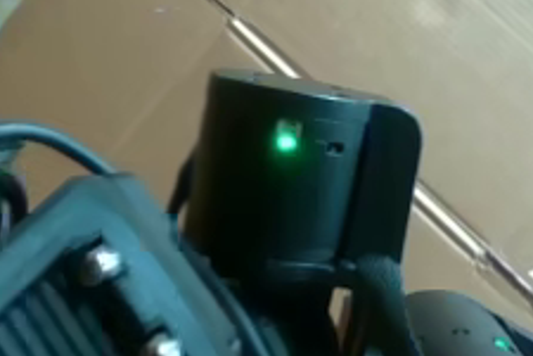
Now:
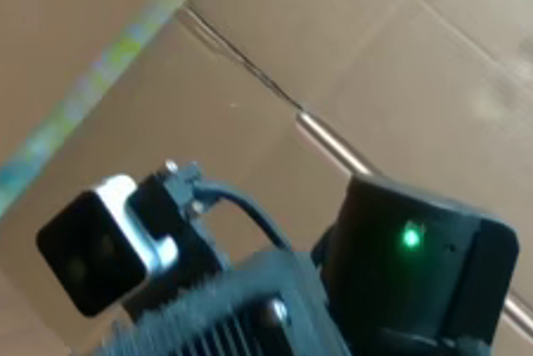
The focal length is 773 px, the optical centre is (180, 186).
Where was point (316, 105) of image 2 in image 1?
[248, 10]
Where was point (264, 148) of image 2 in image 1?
[193, 57]
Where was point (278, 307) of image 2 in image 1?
moved
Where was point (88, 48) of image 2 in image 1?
out of view
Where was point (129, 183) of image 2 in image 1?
moved
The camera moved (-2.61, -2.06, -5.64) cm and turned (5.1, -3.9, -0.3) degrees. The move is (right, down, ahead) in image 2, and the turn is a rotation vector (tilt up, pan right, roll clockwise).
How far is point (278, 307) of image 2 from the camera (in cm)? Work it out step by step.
Match in image 1: it moved, so can't triangulate
Estimated depth ≈ 21.6 cm
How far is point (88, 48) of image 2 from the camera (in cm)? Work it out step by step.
Match in image 1: out of view, so can't triangulate
Estimated depth ≈ 92.0 cm
